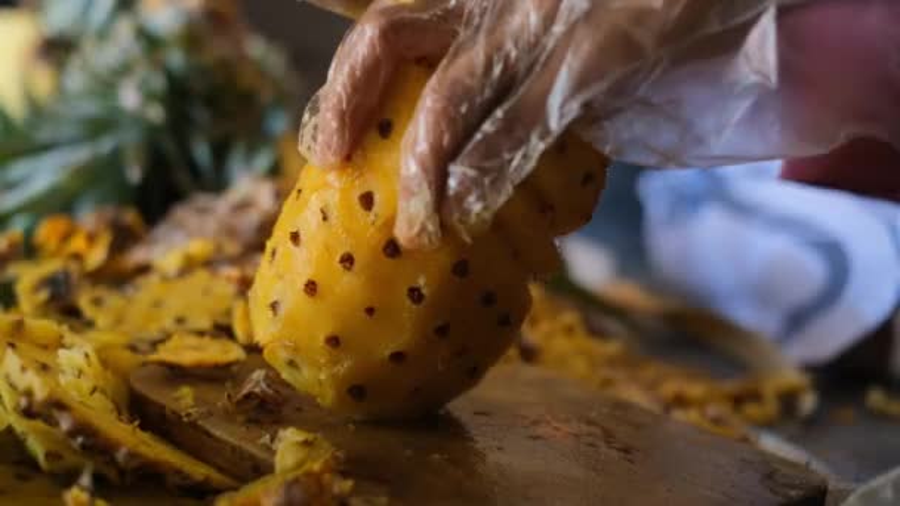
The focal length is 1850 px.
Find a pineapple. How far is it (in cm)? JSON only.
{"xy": [401, 295], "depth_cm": 66.8}
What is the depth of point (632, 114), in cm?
66.6
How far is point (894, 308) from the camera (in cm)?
99.3
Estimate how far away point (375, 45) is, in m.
0.66
